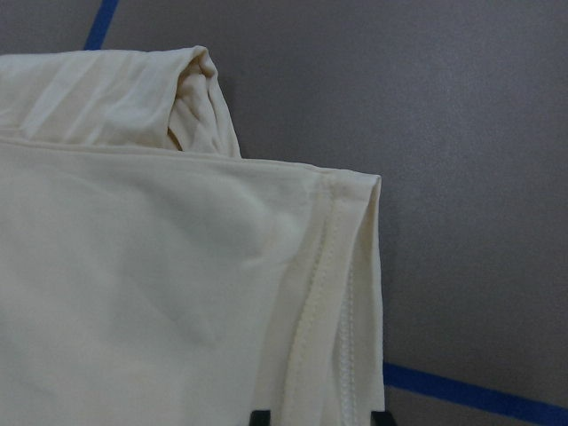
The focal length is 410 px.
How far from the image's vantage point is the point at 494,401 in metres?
0.190

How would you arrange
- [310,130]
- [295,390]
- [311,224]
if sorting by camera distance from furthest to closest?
[310,130] > [311,224] > [295,390]

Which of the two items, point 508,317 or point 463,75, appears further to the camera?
point 463,75

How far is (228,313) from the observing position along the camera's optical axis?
7.54 inches

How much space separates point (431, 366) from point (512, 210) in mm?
90

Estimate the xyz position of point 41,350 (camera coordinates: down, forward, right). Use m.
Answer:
(0.064, 0.188, -0.112)

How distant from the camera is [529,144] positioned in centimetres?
22.0

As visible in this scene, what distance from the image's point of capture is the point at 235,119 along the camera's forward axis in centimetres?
22.6

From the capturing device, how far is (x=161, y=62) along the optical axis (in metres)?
0.222

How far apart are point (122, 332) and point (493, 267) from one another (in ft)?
0.599

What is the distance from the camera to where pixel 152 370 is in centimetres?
18.7

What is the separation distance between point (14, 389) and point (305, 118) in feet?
0.631

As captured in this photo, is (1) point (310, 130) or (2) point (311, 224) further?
(1) point (310, 130)

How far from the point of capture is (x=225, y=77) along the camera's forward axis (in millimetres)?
232

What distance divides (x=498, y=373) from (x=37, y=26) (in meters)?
0.314

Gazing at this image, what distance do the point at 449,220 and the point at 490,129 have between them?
2.25 inches

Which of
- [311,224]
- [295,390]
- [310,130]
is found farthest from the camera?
[310,130]

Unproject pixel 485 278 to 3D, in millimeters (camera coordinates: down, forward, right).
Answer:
(33, 204, 100)

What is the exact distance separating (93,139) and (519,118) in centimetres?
22.9

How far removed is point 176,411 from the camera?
18.0 centimetres

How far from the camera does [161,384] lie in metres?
0.184

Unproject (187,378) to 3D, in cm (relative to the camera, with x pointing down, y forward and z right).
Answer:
(7.5, 18.5, -4.4)

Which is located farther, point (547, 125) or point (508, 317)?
point (547, 125)
